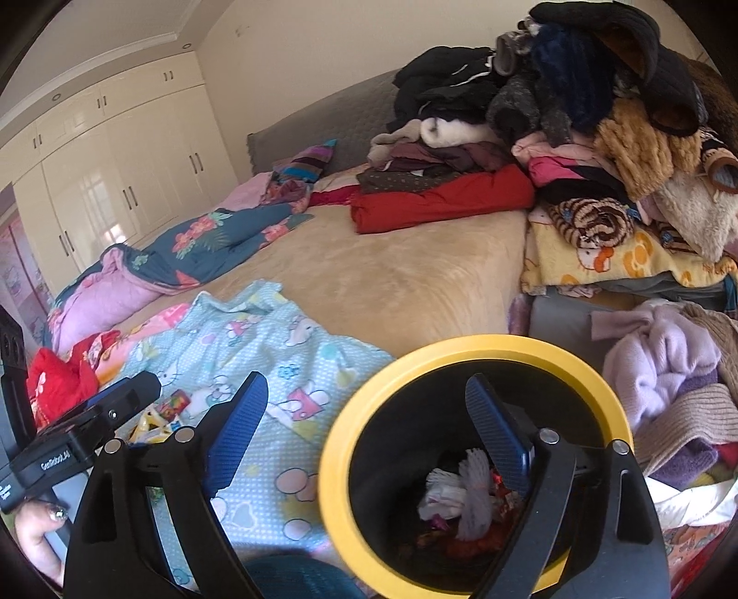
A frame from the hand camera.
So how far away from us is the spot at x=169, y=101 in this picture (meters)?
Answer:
1.845
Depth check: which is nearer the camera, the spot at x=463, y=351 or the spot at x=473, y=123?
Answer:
spot at x=463, y=351
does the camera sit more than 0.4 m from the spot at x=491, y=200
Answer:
yes
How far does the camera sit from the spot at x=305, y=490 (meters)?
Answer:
0.240
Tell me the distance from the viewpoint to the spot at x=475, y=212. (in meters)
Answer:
0.654
